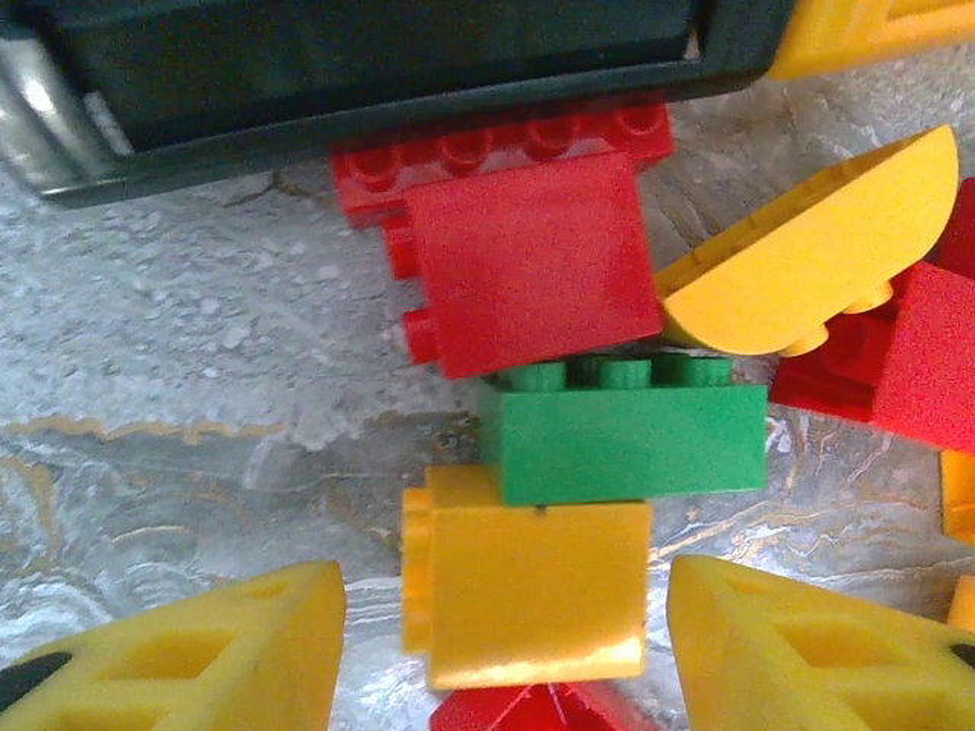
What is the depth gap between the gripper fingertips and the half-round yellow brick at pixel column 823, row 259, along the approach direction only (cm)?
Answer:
About 3.6cm, forward only.
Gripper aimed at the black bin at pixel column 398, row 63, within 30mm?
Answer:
no
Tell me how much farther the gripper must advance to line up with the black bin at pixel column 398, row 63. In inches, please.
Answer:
1.3in ahead.
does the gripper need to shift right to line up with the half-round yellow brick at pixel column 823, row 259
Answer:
yes
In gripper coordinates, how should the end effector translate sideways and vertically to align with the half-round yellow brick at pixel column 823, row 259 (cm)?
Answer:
It's 5.7cm right and 4.3cm up.
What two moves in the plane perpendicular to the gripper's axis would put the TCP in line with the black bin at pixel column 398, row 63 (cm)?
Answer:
Shift 1.6cm left and 7.4cm up.
